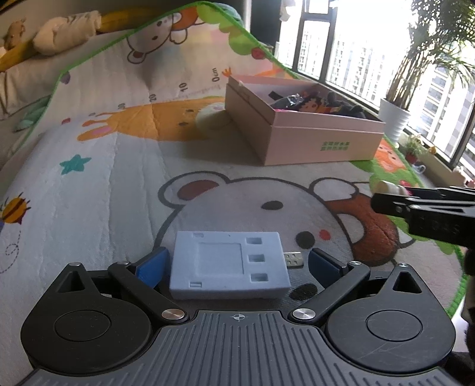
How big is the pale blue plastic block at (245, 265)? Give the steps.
Actual size ≈ 7.5 cm
Endpoints: (171, 265), (286, 265)
Apparent size = 286 - 171 = 115 px
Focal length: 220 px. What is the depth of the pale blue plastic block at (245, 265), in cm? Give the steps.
Depth = focal length * actual size / apparent size = 220 * 7.5 / 115 = 14.3 cm
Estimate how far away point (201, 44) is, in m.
0.529
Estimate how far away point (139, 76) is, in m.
0.570
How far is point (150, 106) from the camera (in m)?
0.390
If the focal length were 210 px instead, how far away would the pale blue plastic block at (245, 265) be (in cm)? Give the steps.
Depth = focal length * actual size / apparent size = 210 * 7.5 / 115 = 13.7 cm
